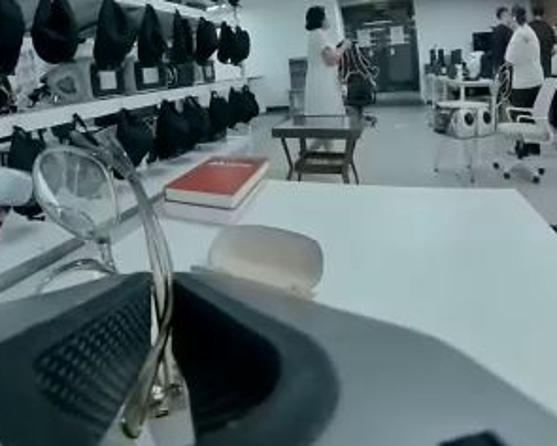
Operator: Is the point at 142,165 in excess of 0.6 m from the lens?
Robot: Yes
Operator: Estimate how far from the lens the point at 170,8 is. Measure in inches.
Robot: That's 38.2 in.
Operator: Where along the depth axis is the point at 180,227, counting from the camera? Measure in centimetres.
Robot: The point at 180,227 sits about 58.4 cm away.
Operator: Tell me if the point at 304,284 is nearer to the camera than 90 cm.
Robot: Yes
